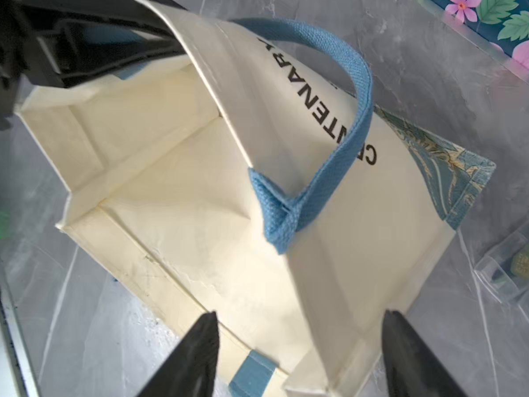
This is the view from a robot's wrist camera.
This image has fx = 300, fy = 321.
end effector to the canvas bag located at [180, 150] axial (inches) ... 9
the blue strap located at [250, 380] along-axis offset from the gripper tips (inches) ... 4
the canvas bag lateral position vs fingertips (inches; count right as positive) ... -5
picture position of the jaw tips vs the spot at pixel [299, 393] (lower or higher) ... higher
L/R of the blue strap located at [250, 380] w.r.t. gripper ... left
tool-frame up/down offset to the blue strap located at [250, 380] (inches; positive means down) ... +7
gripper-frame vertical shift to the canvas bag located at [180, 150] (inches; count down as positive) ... +2
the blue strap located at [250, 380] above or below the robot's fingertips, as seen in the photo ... below
